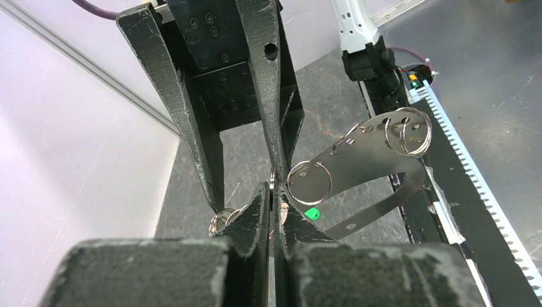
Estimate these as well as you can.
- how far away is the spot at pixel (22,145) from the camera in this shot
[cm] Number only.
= 67.5
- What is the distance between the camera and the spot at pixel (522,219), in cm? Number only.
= 37.0
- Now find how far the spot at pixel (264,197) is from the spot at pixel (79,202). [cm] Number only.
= 81.2
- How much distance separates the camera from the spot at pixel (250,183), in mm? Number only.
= 724
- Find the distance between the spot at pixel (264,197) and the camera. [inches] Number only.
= 4.8
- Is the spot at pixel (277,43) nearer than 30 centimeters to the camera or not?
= Yes
